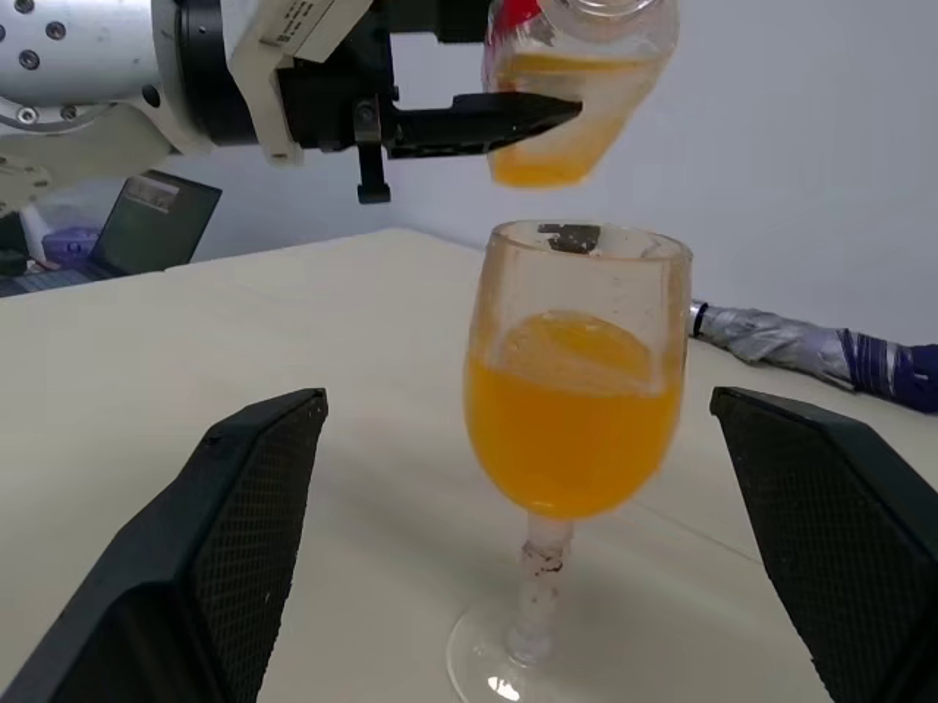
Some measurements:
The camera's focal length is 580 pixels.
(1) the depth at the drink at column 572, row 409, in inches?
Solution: The drink at column 572, row 409 sits 7.0 inches from the camera.
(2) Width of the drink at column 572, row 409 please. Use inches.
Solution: From the image, the width of the drink at column 572, row 409 is estimated at 2.8 inches.
